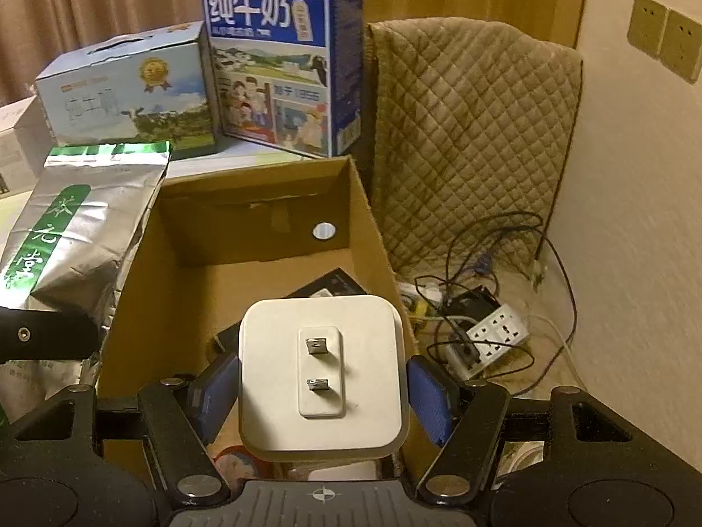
### How far are the cardboard box at pixel (284, 37) and the white plug adapter at pixel (322, 390) from each other? Answer in mm. Return JSON.
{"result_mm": 527}

### For the white plug adapter at pixel (322, 390), is its width over 28 millimetres? Return JSON.
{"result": true}

### Camera distance of the white plug adapter at pixel (322, 390)? Answer in mm. Return JSON.
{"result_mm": 122}

### Tell me the distance between the camera and the cardboard box at pixel (284, 37). Answer in mm. Return JSON.
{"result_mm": 519}

